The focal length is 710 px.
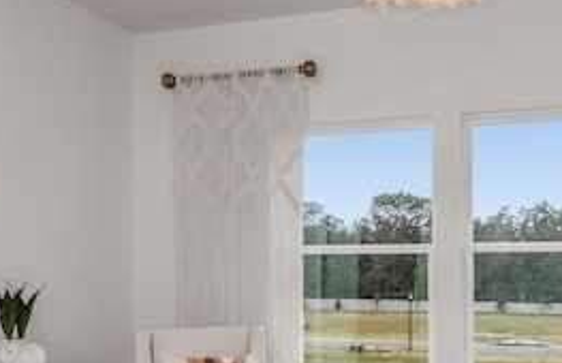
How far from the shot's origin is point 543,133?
142 inches

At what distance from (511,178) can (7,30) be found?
8.48 feet

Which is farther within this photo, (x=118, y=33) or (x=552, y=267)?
(x=118, y=33)

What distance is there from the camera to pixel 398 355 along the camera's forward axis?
378 centimetres

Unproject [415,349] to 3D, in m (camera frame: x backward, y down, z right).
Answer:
(-3.74, 0.91, 0.73)

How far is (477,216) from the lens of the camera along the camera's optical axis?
3.68m

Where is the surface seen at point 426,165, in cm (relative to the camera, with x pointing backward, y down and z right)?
(-383, -8, 80)

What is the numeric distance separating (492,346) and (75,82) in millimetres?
2658

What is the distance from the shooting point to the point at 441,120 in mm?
3736

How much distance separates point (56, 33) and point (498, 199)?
8.11 feet

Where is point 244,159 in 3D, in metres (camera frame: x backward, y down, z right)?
(-4.08, -0.12, -0.19)

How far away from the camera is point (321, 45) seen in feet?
13.3

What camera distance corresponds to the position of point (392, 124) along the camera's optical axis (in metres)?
3.90

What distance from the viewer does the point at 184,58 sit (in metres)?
4.45

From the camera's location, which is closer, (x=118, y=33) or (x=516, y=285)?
(x=516, y=285)

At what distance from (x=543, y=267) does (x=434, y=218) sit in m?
0.62

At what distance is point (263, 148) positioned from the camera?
4.04m

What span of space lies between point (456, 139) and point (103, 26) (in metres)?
2.13

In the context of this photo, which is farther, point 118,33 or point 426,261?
point 118,33

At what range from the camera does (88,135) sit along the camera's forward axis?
418cm

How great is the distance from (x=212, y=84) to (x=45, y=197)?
3.65 feet
